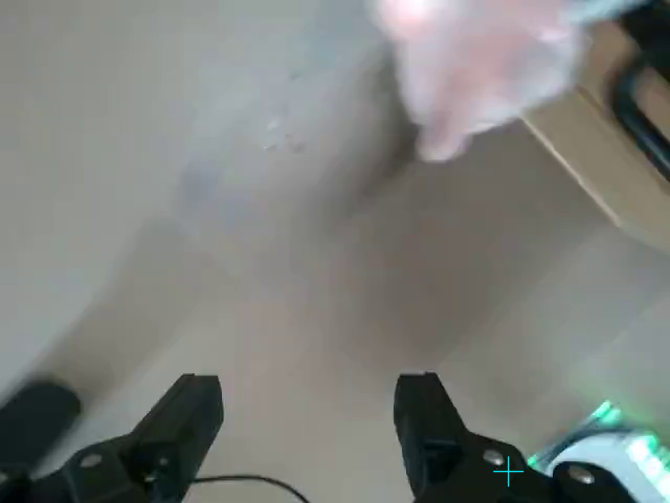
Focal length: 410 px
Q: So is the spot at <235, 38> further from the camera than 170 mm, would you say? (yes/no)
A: Yes.
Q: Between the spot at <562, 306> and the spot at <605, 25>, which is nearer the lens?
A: The spot at <605, 25>.
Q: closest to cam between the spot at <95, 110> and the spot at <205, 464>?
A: The spot at <95, 110> is the nearer one.
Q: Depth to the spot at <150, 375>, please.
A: It's about 525 mm away.
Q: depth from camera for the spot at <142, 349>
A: Its depth is about 510 mm.
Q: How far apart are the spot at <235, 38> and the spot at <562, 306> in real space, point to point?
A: Estimated: 480 mm.
